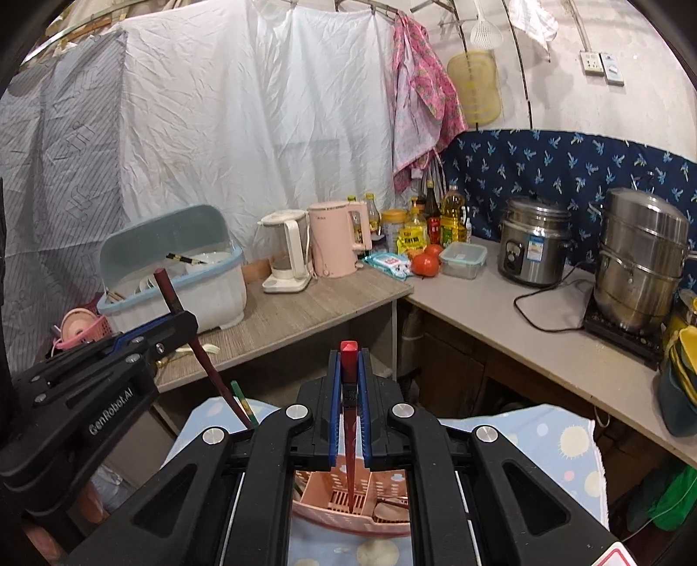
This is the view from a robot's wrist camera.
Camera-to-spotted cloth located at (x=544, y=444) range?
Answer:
29.8cm.
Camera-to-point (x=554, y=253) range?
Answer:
64.5cm.
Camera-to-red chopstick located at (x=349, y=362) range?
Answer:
10.7cm.
